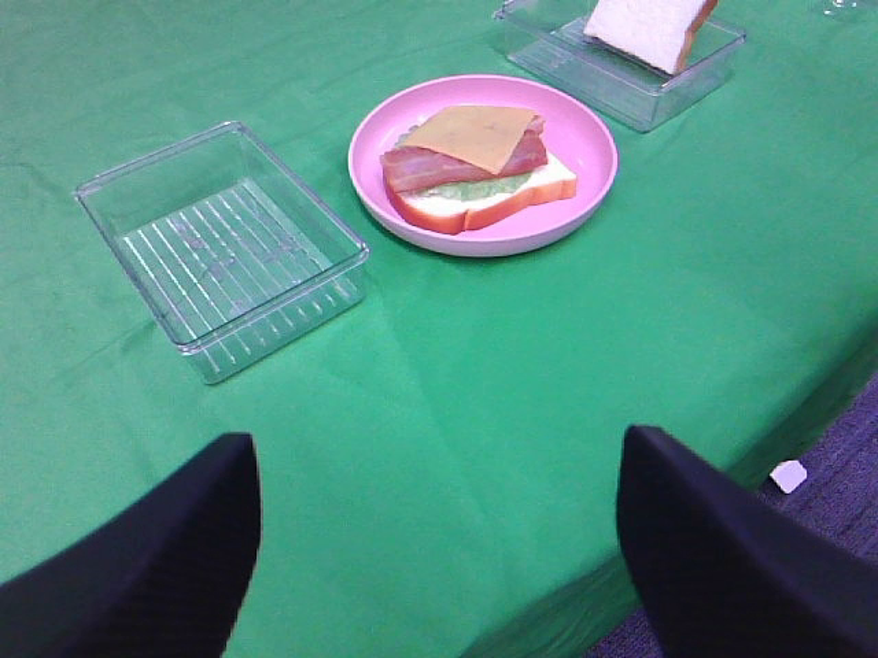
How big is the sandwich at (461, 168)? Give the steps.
Actual size ≈ 12.8 cm
Opposite edges: (388, 194), (541, 141)
Size in the image = sqrt((541 - 388)^2 + (194 - 141)^2) = 162 px
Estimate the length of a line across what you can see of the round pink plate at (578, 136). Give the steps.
Actual size ≈ 20.7 cm
Opposite edges: (349, 165), (616, 165)
Size in the image = 616 - 349 = 267 px
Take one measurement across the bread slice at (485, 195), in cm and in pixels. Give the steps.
Actual size ≈ 13.8 cm
Opposite edges: (400, 213), (575, 178)
Size in the image = sqrt((575 - 400)^2 + (213 - 178)^2) = 178 px
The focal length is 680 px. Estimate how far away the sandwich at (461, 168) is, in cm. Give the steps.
Depth = focal length * actual size / size in the image = 680 * 12.8 / 162 = 53.7 cm
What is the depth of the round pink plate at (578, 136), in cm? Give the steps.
Depth = focal length * actual size / size in the image = 680 * 20.7 / 267 = 52.7 cm
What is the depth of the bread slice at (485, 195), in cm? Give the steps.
Depth = focal length * actual size / size in the image = 680 * 13.8 / 178 = 52.7 cm
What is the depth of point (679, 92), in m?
0.59
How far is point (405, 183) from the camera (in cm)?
50.8
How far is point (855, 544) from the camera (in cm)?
105.3
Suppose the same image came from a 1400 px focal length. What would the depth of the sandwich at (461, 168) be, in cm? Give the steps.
Depth = focal length * actual size / size in the image = 1400 * 12.8 / 162 = 110.6 cm
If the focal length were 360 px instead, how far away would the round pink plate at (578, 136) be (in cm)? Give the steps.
Depth = focal length * actual size / size in the image = 360 * 20.7 / 267 = 27.9 cm
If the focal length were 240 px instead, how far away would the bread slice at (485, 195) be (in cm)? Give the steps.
Depth = focal length * actual size / size in the image = 240 * 13.8 / 178 = 18.6 cm
